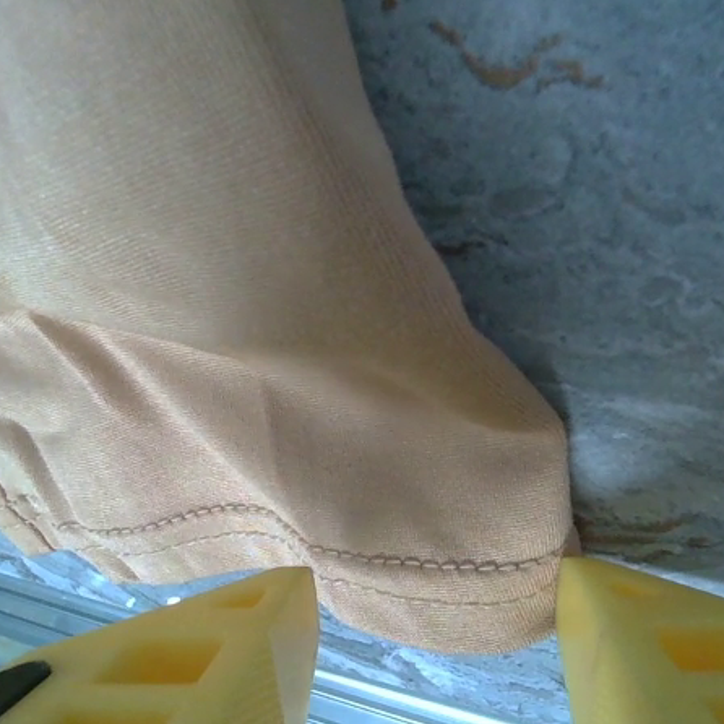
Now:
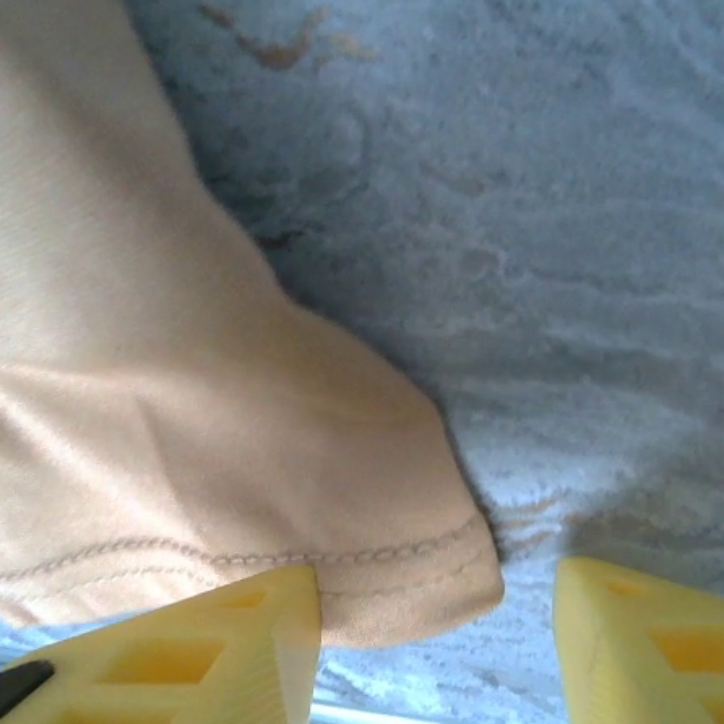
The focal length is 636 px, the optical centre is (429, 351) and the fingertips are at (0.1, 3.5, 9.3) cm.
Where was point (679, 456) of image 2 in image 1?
out of view
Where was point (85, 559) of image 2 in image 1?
[193, 519]
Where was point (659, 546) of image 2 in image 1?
out of view
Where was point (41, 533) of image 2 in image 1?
[155, 491]
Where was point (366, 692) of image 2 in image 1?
[433, 681]
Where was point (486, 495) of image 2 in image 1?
[609, 509]
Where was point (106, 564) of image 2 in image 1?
[212, 524]
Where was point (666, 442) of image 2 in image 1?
out of view
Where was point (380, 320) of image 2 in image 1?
[542, 334]
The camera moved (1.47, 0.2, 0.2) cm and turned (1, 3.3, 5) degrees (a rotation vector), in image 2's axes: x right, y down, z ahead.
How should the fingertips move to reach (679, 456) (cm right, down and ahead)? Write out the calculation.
Match in image 1: out of view, so can't triangulate
Depth by eye: about 7.6 cm
Right of the camera = (x - centre x) * depth / focal length = (679 - 429) * 7.6 / 636 = 3.0 cm
Down from the camera = (y - centre y) * depth / focal length = (456 - 351) * 7.6 / 636 = 1.3 cm
Offset = (right, down, depth) - fingertips = (3.0, 1.3, 7.6) - (0.1, 3.5, 9.3) = (2.9, -2.2, -1.7) cm
Would closing now pinch that exact spot? no
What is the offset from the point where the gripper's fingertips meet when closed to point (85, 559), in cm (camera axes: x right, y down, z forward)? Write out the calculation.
Match in image 1: (193, 519)
Lens distortion: small
With the camera's turn undone = (193, 519) rotated by (-1, -3.3, -5) degrees = (166, 557)
Parallax in x = 166 - 85 = 81 px
Pixels from centre = 166 - 429 = -263 px
Depth = (focal length * move right - pixels from centre * move ahead) / parallax = (636 * 1.47 - (-263) * 0.2) / 81 = (934.92 - (-52.6)) / 81 = 987.52 / 81 = 12.2 cm
Right of the camera = (x - centre x) * depth / focal length = (85 - 429) * 12.2 / 636 = -6.6 cm
Down from the camera = (y - centre y) * depth / focal length = (559 - 351) * 12.2 / 636 = 4.0 cm
Offset = (right, down, depth) - fingertips = (-6.6, 4.0, 12.2) - (0.1, 3.5, 9.3) = (-6.7, 0.5, 2.9) cm
Would closing now pinch that exact spot? no
